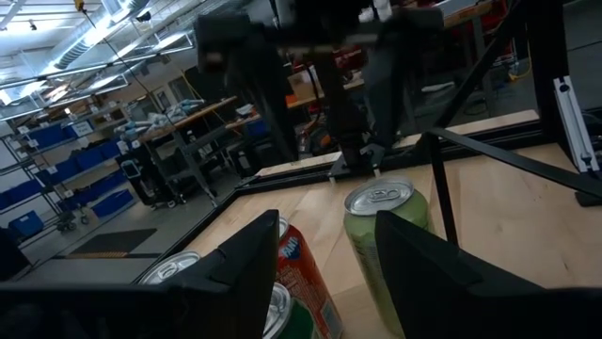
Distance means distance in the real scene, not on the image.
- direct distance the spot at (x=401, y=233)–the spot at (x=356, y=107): 22 in.
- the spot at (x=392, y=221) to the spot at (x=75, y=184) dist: 226 in.
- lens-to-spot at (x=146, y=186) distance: 161 in.
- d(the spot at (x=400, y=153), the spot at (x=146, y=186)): 163 in.
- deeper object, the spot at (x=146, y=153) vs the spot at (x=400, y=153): The spot at (x=146, y=153).
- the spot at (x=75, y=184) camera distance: 182 in.
